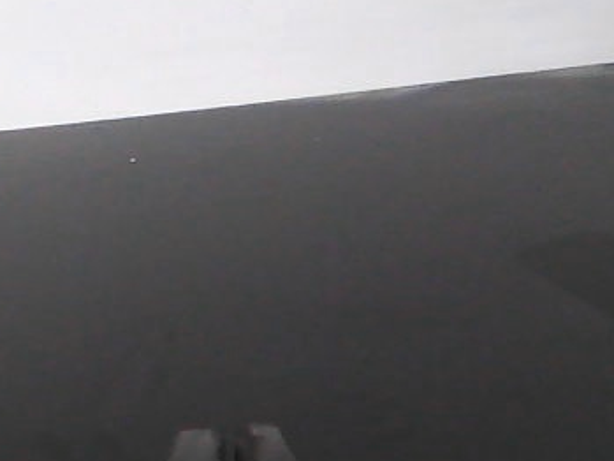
3D dist the spot at [486, 155] to the spot at [537, 361] = 278 mm
3D dist the spot at [456, 236] to the spot at [115, 206] = 253 mm
3D dist the spot at [44, 453] to the spot at [104, 127] = 488 mm
depth of the spot at [44, 453] = 379 mm
the spot at [400, 6] z distance from camera = 828 mm
lens-to-spot at [456, 236] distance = 551 mm
the spot at [115, 206] or the spot at [537, 361] nearer camera = the spot at [537, 361]
distance camera to the spot at [486, 155] = 673 mm
